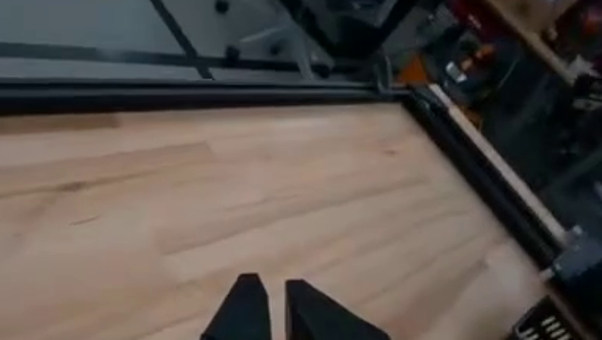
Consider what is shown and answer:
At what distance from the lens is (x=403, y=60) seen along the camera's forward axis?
3.421 m

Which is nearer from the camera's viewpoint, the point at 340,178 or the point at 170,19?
the point at 340,178

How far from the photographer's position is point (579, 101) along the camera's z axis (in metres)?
0.561

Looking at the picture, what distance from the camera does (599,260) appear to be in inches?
26.93

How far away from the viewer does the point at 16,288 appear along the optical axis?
266mm

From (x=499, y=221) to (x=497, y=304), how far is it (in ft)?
0.591

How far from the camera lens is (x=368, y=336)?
8.0 centimetres

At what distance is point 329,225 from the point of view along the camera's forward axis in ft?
1.588

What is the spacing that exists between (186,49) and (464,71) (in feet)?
4.408

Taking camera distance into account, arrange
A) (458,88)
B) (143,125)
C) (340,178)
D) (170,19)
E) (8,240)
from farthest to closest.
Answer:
(458,88)
(170,19)
(340,178)
(143,125)
(8,240)

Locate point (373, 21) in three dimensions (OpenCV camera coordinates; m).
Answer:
(0.323, -0.673, 2.440)

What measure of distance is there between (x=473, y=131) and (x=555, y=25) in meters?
2.212

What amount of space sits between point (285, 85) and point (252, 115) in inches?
2.86

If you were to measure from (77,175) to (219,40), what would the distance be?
87.14 inches

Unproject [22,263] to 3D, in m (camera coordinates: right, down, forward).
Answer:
(-0.162, 0.054, 0.278)

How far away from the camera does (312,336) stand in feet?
0.269

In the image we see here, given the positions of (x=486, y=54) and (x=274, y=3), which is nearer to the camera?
(x=486, y=54)

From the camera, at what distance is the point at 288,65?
269.9cm

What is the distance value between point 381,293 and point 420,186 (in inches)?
8.93

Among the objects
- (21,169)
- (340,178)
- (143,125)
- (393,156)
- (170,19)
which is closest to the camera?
(21,169)

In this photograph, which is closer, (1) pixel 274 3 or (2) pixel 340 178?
(2) pixel 340 178

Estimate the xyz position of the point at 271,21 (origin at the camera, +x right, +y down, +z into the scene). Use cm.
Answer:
(-17.2, -80.8, 287.4)

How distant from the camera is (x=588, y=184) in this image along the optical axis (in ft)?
9.685
